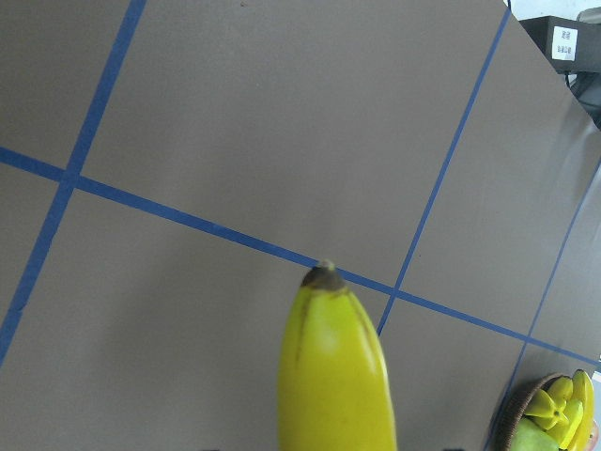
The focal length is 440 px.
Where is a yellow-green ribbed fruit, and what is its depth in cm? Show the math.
Location: (334, 404)
Opposite edges: (281, 357), (383, 357)
Apparent size = 383 − 281 = 102 px
Real size ≈ 3.3 cm
Distance = focal length × real size / apparent size = 440 × 3.3 / 102 = 14.2 cm
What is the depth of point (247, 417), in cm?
46.5
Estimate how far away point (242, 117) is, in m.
0.39
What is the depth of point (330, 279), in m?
0.15
